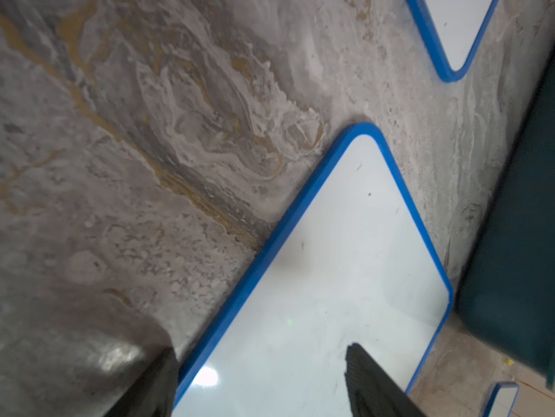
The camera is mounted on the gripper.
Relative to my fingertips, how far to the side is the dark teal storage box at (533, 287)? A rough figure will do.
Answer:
Lining my fingers up with the dark teal storage box takes a sideways move of 22 centimeters to the right.
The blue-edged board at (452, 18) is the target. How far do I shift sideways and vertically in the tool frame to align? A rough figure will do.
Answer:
The alignment correction needed for the blue-edged board at (452, 18) in the gripper's frame is 11 centimeters to the right and 12 centimeters up.
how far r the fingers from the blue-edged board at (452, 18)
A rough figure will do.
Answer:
The straight-line distance between the gripper tips and the blue-edged board at (452, 18) is 20 centimeters.
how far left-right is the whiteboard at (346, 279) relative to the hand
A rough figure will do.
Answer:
With respect to the gripper tips, the lateral displacement of the whiteboard at (346, 279) is 5 centimeters to the right.
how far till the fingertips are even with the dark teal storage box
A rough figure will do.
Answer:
The forward offset of the dark teal storage box from the gripper's fingertips along the gripper's axis is 9 centimeters.
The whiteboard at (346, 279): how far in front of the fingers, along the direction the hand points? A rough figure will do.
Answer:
The along-axis distance from the fingertips to the whiteboard at (346, 279) works out to 5 centimeters.
